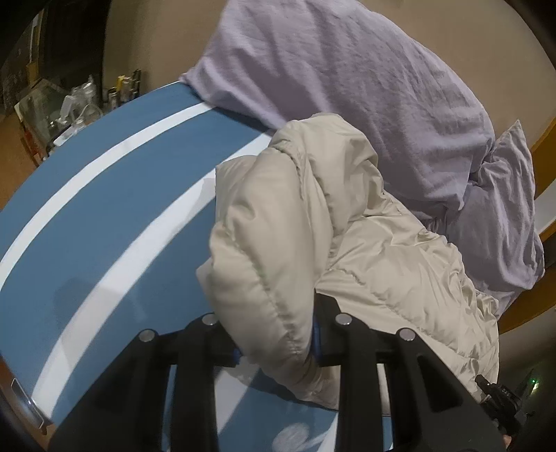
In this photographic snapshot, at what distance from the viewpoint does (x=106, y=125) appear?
219 millimetres

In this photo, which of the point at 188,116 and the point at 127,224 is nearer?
the point at 127,224

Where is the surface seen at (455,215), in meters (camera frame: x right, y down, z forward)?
(0.399, -0.027, 0.354)

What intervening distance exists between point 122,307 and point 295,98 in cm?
35.4

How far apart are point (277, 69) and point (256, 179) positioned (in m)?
0.294

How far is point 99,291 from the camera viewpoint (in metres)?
0.136

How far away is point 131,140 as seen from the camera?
0.738 ft

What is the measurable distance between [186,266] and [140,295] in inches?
2.10

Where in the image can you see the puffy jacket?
(313, 216)

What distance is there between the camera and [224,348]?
2.71 inches

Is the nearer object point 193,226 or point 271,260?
point 271,260

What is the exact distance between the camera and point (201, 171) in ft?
0.805

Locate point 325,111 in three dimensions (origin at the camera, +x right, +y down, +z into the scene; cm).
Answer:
(7.6, -18.3, 29.4)

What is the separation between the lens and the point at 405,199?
0.365 metres

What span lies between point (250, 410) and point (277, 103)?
0.405m

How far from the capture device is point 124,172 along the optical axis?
0.201 meters

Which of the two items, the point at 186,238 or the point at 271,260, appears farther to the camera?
the point at 186,238

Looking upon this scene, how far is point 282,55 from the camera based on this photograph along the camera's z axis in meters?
0.255
